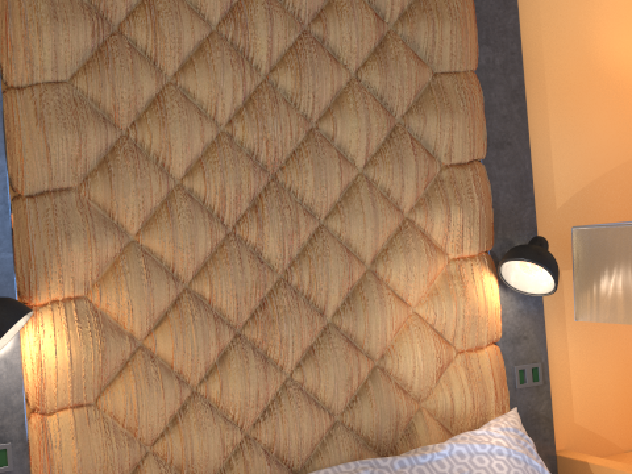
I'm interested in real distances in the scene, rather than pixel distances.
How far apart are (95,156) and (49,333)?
50 centimetres

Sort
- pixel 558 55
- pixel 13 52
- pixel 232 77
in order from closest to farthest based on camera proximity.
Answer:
pixel 13 52, pixel 232 77, pixel 558 55

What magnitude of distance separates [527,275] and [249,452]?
1.08 meters

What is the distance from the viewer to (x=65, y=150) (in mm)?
3125

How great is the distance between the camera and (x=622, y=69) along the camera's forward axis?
13.4 feet

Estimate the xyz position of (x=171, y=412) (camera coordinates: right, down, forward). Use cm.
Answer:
(-40, 49, 327)

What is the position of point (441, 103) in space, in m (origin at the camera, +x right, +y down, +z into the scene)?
(0.39, -0.42, 3.64)

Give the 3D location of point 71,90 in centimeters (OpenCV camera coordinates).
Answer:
(-67, -40, 317)

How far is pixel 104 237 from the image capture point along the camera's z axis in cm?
318

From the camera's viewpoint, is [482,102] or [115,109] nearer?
[115,109]

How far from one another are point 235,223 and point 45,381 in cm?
70

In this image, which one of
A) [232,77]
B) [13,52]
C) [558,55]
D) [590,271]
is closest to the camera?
[13,52]

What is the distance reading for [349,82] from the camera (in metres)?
3.54

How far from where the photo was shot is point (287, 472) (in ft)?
11.2

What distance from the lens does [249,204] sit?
3.40 m

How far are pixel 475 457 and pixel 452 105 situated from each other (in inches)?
42.3

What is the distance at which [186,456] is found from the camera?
327 cm

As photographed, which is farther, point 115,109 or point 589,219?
point 589,219

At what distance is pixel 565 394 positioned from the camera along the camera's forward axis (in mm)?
3940

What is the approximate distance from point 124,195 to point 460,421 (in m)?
1.28

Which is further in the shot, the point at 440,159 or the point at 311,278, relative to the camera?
the point at 440,159

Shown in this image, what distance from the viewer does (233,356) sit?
334 centimetres

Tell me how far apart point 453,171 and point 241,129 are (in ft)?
2.38
